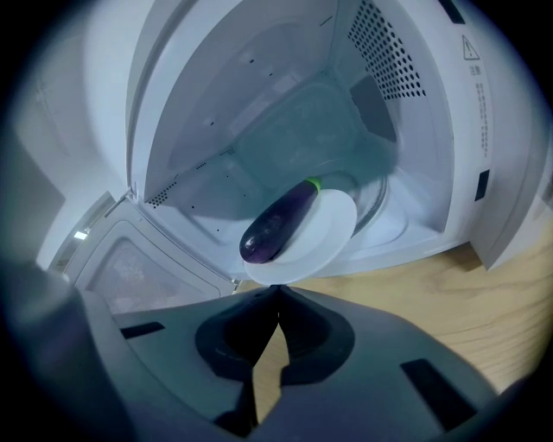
closer to camera (the spot at (388, 287) vs the spot at (288, 153)): the spot at (388, 287)
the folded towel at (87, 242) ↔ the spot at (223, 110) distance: not in view
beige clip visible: false
the dark purple eggplant camera distance: 13.8 cm
